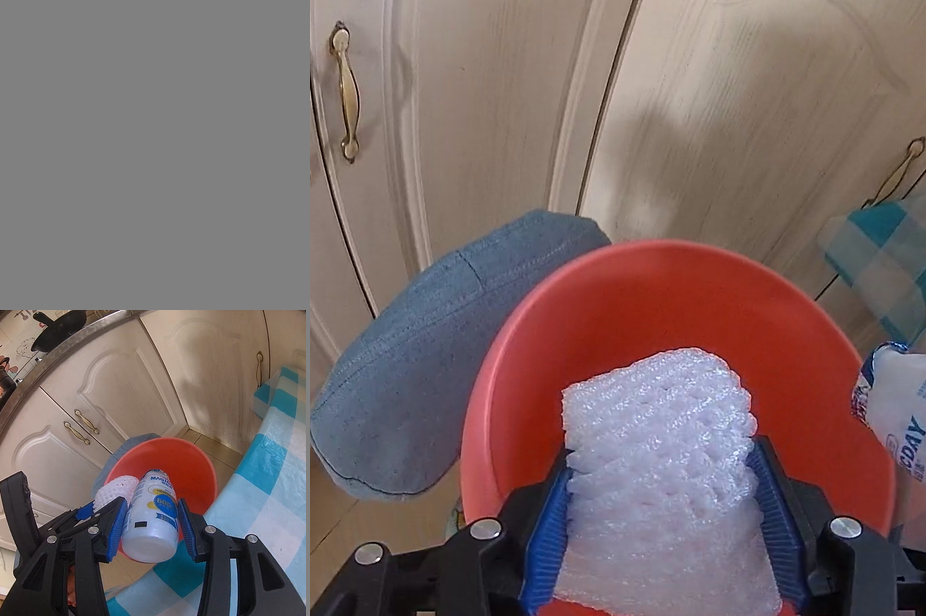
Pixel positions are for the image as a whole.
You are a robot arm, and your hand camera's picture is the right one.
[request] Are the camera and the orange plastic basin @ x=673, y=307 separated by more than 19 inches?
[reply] no
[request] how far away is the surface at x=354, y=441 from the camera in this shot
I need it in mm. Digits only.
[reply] 204
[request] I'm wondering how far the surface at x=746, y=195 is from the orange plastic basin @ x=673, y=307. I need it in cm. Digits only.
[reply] 33.4
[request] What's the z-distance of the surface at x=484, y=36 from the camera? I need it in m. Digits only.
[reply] 0.332
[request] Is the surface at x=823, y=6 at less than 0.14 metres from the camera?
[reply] no
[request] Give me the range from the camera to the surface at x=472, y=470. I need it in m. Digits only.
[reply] 0.132
